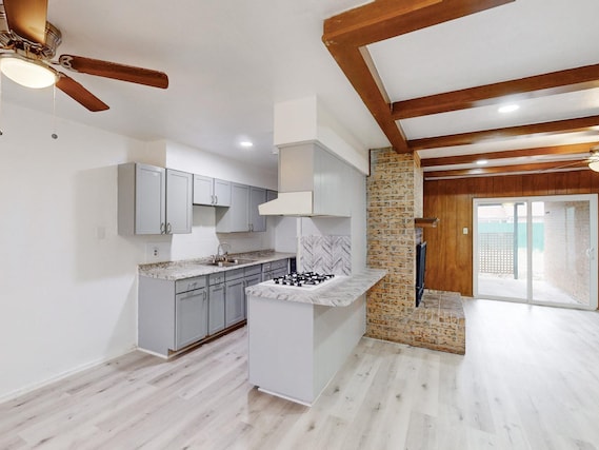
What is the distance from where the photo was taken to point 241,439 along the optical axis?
1968 millimetres

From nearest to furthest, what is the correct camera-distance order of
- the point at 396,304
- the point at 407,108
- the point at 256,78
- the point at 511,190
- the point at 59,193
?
1. the point at 256,78
2. the point at 407,108
3. the point at 59,193
4. the point at 396,304
5. the point at 511,190

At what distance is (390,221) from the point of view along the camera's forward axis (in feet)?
12.1

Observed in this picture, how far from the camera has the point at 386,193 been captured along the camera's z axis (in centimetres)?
372

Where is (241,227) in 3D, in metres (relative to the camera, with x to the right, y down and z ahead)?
(-0.99, 0.03, 4.72)

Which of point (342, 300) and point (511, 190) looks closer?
point (342, 300)

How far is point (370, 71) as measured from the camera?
1700 millimetres

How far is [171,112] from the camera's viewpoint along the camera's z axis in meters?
2.67

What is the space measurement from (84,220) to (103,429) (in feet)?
6.62

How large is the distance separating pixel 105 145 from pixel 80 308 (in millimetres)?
1810

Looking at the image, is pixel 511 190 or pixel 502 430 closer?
pixel 502 430

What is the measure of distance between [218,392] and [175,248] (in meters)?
2.05

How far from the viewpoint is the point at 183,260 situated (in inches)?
156

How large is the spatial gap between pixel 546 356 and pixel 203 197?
15.5ft

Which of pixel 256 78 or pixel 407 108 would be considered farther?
pixel 407 108

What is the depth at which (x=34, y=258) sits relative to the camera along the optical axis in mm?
2638

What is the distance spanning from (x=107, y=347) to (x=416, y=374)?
3.41 metres

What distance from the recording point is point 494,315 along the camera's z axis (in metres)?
4.57

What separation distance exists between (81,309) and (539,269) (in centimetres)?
731

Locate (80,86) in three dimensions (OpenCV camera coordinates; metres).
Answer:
(-1.33, -0.84, 1.70)

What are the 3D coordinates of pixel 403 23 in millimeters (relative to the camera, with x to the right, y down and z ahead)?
(482, -931, 1269)

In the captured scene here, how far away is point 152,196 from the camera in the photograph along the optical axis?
3.30 m

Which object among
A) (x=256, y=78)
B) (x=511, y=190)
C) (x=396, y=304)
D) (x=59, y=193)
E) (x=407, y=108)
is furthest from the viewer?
(x=511, y=190)
